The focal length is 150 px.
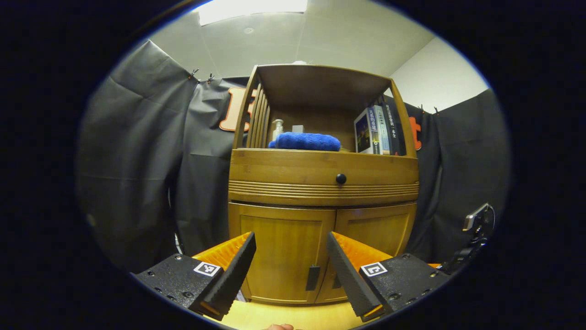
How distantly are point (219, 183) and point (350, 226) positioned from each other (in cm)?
55.9

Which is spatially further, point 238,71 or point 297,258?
point 238,71

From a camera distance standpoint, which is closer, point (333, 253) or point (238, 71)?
point (333, 253)

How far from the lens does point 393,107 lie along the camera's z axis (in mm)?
429

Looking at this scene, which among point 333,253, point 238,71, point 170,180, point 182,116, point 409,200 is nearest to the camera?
point 333,253

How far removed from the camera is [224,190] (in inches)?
24.09

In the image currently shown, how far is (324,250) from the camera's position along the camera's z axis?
0.32m

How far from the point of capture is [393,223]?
305 millimetres

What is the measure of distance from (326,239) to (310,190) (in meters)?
0.15

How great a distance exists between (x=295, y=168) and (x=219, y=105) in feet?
2.20

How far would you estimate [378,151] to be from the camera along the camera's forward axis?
0.45 meters

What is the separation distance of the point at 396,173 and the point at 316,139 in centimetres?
23.8

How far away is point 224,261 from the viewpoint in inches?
3.24

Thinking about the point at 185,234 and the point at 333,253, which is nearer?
the point at 333,253

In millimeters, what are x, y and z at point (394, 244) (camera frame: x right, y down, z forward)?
(307, 261, 297)

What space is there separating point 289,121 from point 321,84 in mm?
276

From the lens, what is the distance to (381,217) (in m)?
0.31

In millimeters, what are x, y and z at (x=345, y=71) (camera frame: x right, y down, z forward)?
(201, -408, 414)

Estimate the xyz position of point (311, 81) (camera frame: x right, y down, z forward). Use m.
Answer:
(0.082, -0.402, 0.505)

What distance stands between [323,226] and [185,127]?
0.76m

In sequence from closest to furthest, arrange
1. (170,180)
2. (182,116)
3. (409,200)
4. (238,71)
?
(409,200) < (170,180) < (182,116) < (238,71)

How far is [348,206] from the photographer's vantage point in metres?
0.32

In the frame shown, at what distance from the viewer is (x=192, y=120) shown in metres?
0.59
